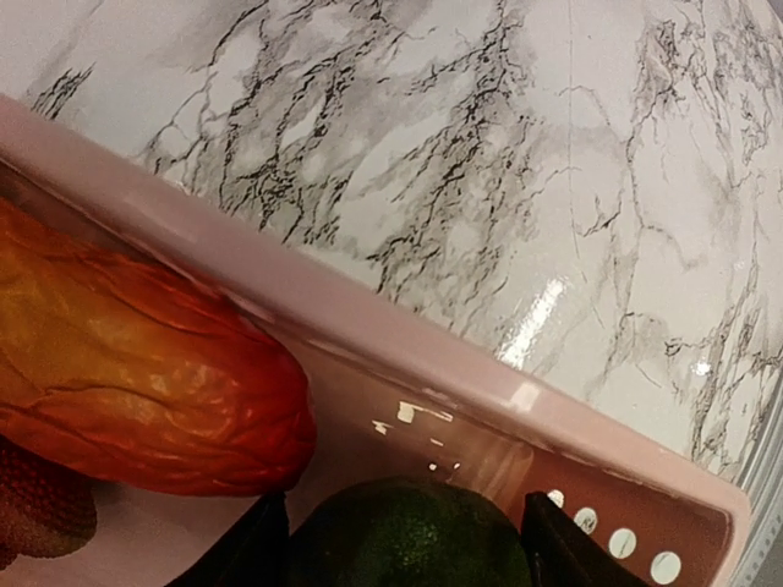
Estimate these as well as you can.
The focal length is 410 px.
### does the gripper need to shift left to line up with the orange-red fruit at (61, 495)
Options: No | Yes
Yes

